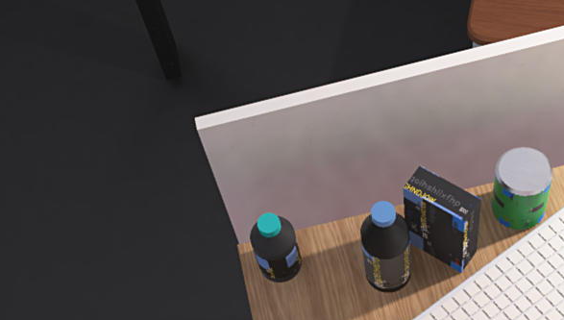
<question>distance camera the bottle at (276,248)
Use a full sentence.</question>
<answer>The estimated depth of the bottle at (276,248) from the camera is 4.5 feet.</answer>
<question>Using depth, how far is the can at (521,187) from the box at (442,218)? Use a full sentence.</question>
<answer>From the can at (521,187) to the box at (442,218) it is 0.4 feet.</answer>
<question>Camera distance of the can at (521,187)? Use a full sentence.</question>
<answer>The estimated depth of the can at (521,187) from the camera is 4.4 feet.</answer>
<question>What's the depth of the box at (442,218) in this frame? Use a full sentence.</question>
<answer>The box at (442,218) is at a depth of 4.3 feet.</answer>
